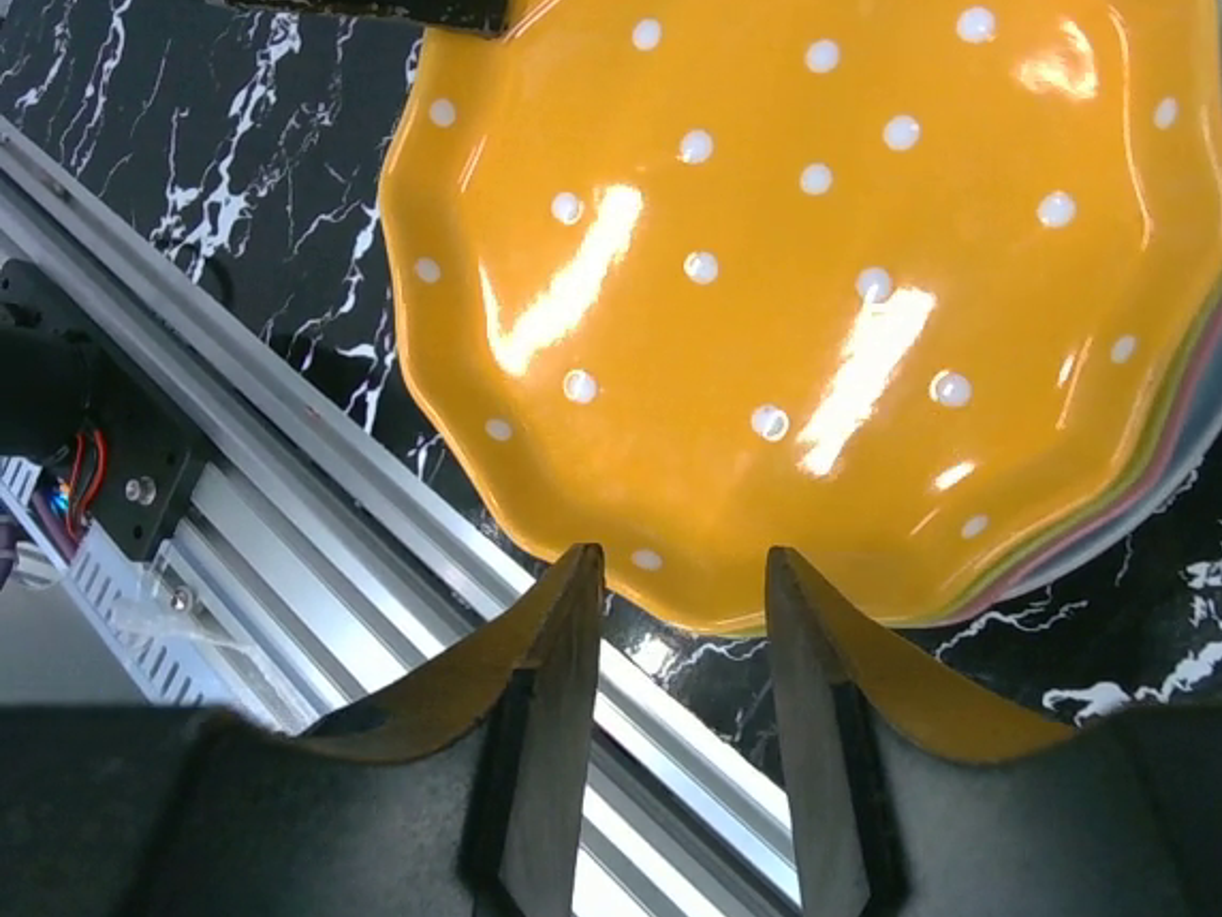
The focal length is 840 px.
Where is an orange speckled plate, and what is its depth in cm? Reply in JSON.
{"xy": [827, 246], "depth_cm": 19.6}
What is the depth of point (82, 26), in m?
0.45
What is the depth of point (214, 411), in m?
0.38
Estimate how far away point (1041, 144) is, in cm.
18.0
